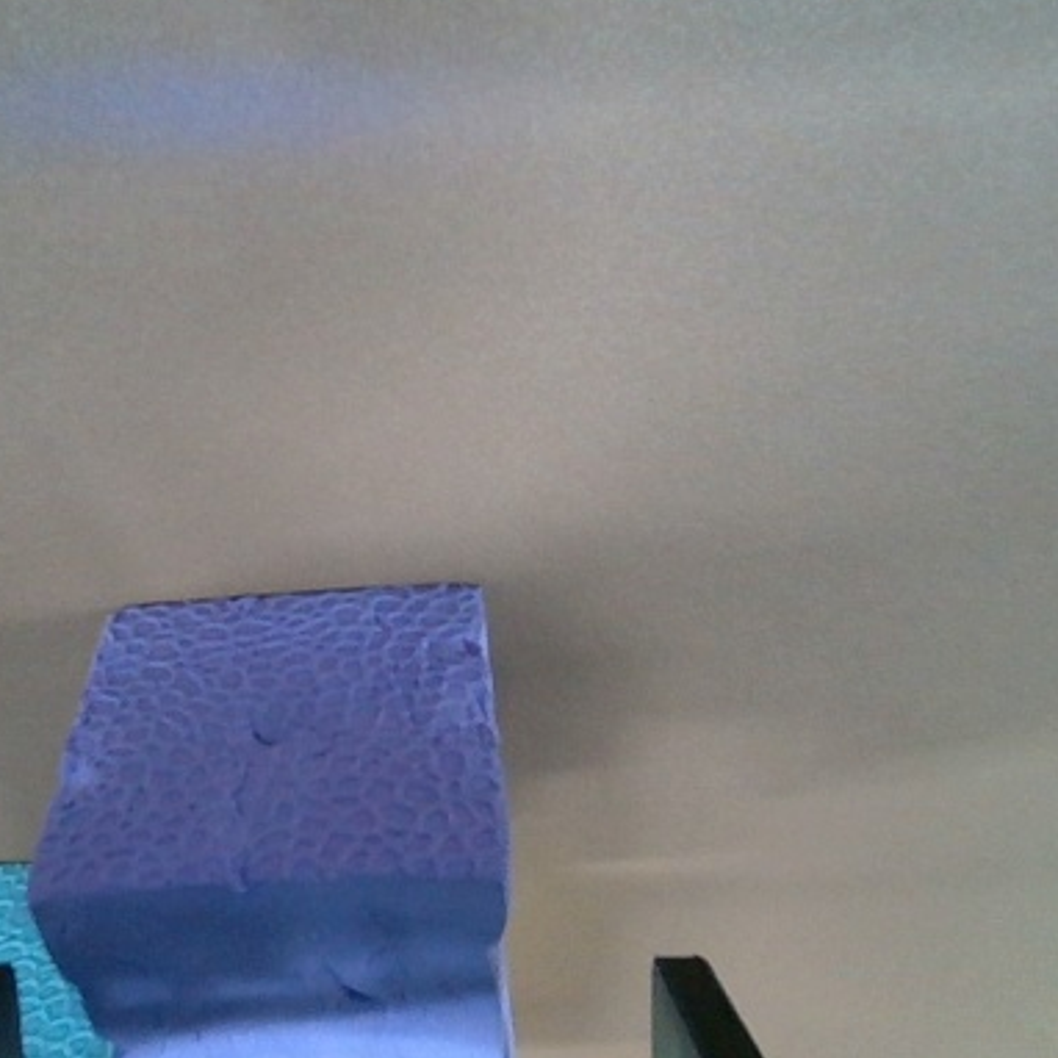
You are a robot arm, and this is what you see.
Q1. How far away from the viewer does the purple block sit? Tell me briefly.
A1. I'd estimate 12.8 cm.

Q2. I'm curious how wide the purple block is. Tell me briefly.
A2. It's about 5.7 cm across.

